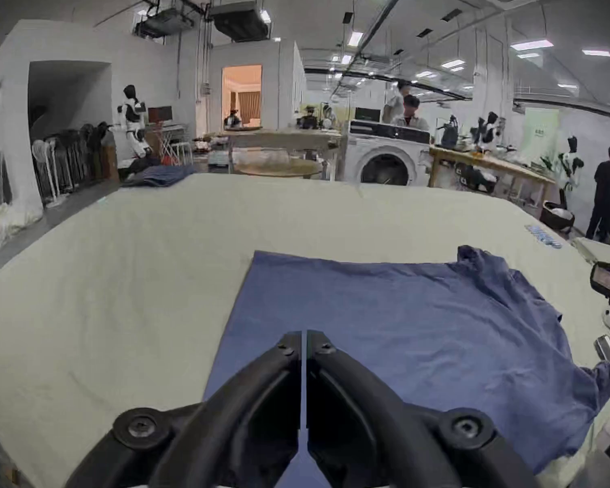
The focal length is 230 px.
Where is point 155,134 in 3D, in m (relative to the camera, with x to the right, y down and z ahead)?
(-2.908, -2.105, 3.522)

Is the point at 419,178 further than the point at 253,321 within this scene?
Yes

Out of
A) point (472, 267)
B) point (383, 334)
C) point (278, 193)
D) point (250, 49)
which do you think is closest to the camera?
point (383, 334)

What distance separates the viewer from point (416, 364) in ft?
0.87

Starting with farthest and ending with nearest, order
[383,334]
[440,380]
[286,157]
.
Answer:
[286,157]
[383,334]
[440,380]

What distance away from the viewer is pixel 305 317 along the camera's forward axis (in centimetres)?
33.4

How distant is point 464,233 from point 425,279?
1.077 feet

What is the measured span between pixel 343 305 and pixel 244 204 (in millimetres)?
461

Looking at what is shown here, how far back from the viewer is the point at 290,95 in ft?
17.62

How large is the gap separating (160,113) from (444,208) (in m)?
5.76

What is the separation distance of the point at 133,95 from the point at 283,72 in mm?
4132

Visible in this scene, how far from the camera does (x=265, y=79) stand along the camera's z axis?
5119 millimetres

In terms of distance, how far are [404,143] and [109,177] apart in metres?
4.96

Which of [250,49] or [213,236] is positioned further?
[250,49]

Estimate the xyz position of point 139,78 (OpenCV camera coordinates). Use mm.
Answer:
(-3687, -3627, 3325)

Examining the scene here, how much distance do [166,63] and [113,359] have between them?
6906 millimetres

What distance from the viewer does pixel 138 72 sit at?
10.574 feet

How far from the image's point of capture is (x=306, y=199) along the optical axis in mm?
760

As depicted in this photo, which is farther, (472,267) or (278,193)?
(278,193)

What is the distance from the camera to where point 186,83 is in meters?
4.42

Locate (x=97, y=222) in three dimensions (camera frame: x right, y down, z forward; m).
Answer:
(-0.619, -0.053, 0.502)

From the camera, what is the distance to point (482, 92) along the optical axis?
425.3cm

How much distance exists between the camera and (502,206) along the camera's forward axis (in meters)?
0.89
